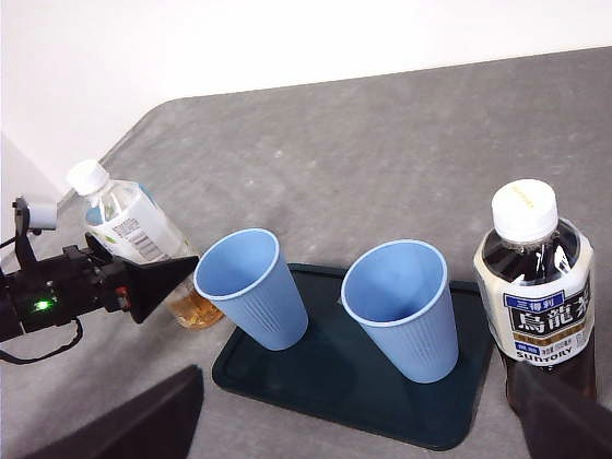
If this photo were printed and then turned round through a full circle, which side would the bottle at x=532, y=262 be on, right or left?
right

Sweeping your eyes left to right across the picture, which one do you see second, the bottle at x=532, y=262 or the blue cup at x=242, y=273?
the bottle

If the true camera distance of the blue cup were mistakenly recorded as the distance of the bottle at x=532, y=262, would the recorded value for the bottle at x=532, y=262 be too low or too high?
too high

